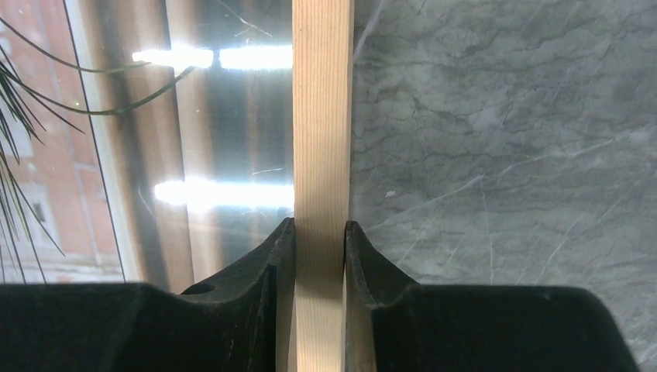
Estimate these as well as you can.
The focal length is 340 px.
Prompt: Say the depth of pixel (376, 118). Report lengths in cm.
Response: 16.5 centimetres

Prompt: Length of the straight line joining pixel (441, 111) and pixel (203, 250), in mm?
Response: 152 millimetres

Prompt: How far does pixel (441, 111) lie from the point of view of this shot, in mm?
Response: 161 millimetres

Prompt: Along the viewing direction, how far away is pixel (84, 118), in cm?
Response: 17.6 centimetres

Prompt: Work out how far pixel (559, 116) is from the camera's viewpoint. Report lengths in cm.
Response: 15.6 centimetres

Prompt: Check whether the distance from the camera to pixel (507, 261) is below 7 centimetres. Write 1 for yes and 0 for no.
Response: 0

